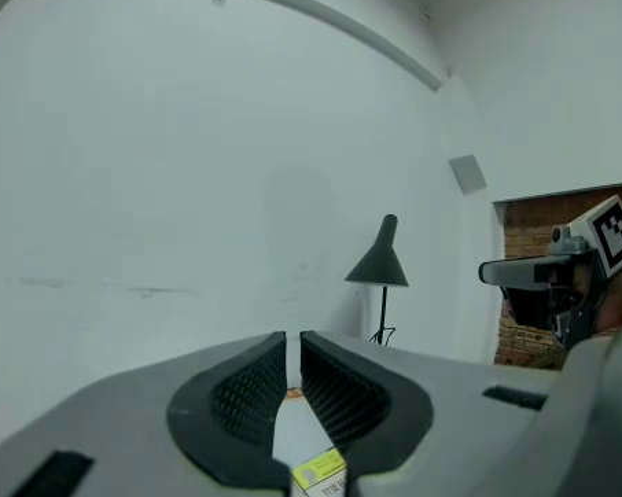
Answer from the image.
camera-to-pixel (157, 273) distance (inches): 15.6
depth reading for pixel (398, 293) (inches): 30.3
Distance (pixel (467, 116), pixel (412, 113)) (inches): 17.6
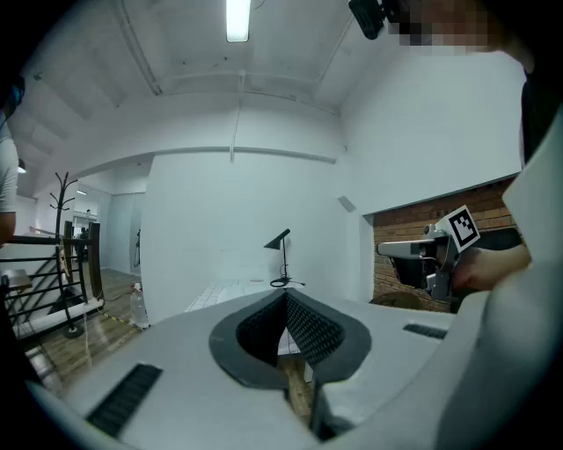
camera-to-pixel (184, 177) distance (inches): 48.2
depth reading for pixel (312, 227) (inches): 55.5
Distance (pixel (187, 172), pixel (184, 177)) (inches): 2.8
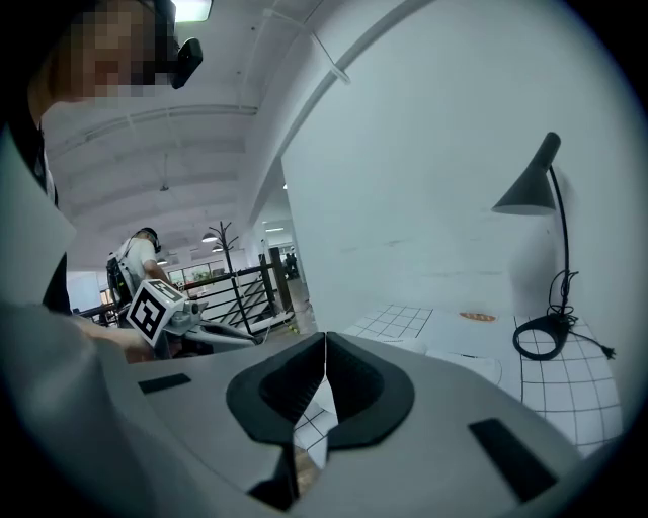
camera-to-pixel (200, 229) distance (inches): 171.4
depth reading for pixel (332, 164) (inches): 34.0
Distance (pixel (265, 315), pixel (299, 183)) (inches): 101.0
